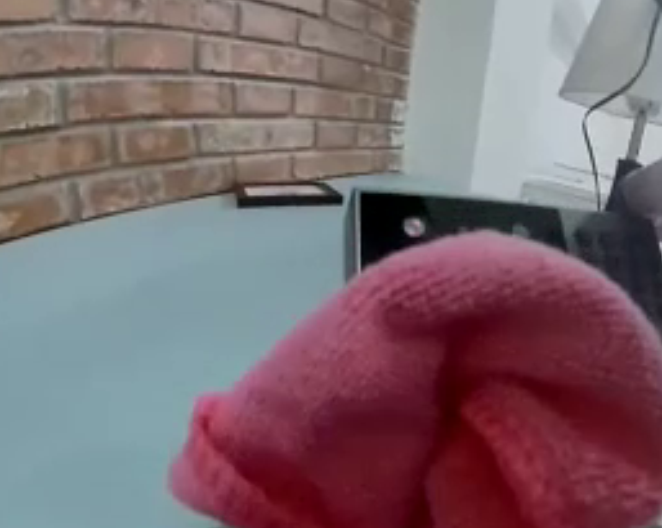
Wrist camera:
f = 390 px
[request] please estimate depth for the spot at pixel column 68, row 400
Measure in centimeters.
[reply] Approx. 18 centimeters
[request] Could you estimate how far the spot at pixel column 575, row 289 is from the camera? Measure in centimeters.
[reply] Approx. 6 centimeters
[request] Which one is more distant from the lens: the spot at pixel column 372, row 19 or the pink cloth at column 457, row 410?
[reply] The spot at pixel column 372, row 19
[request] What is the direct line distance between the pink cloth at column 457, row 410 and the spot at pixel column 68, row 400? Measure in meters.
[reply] Approx. 0.20 meters
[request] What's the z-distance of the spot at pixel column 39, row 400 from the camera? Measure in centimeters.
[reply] Approx. 18 centimeters
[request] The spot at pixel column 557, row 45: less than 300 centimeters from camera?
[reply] Yes
